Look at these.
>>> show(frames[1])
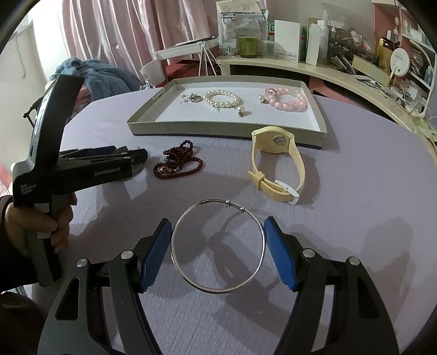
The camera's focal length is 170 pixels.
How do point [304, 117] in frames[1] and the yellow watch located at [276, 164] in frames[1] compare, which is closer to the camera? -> yellow watch located at [276, 164] in frames[1]
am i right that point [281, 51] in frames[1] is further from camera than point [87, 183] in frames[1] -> Yes
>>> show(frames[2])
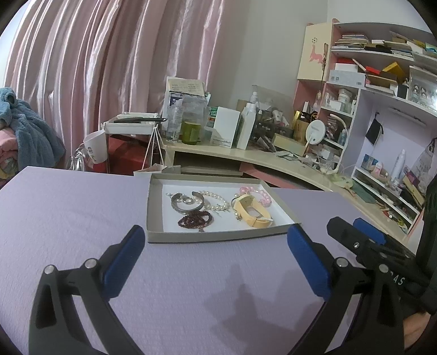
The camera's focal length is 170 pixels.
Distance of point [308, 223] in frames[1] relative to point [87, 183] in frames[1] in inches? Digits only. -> 7.9
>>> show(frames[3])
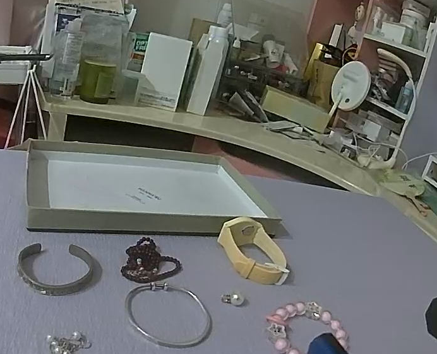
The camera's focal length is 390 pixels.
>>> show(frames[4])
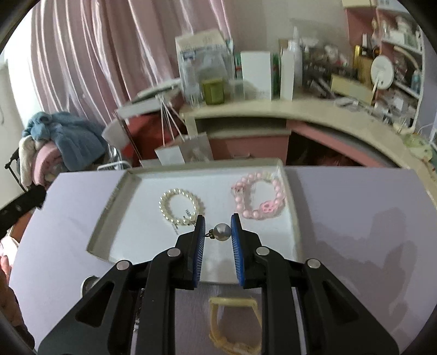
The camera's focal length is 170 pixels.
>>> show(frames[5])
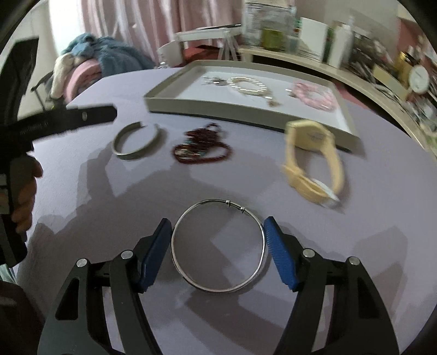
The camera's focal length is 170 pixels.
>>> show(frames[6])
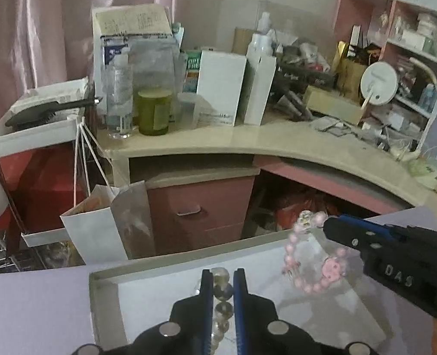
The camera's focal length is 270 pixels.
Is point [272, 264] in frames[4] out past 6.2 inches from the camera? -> No
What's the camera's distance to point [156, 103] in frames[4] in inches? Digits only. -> 19.4
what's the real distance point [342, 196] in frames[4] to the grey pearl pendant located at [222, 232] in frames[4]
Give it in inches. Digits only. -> 8.8
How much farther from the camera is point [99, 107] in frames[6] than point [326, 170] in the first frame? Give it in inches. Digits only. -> 14.8
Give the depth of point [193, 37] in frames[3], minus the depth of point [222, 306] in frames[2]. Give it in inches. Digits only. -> 42.8
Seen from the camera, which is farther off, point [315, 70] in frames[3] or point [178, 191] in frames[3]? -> point [315, 70] in frames[3]
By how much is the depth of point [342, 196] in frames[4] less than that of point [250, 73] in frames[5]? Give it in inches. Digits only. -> 3.0
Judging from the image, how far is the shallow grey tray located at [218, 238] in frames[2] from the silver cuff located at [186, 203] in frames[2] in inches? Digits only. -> 4.5
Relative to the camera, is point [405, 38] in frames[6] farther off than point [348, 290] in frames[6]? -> Yes
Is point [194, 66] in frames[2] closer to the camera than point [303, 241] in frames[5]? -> No
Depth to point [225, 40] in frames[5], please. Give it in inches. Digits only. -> 18.1
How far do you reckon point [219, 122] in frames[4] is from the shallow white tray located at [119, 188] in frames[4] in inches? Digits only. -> 18.4
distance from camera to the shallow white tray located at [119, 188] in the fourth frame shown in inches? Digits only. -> 11.2
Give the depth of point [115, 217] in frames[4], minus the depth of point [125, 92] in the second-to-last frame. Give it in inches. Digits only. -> -2.0
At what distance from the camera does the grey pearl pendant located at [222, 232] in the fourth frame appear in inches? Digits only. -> 4.7
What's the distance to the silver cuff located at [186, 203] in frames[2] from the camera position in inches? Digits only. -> 13.8
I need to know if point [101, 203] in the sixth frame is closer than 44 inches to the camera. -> Yes
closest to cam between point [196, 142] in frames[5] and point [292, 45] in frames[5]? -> point [196, 142] in frames[5]
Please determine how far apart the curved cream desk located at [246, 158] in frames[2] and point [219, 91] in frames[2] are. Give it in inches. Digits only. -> 21.6
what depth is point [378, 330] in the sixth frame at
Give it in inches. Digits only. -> 9.4
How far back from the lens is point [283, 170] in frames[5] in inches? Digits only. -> 6.1
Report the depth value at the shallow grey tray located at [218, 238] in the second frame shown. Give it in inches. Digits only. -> 10.5
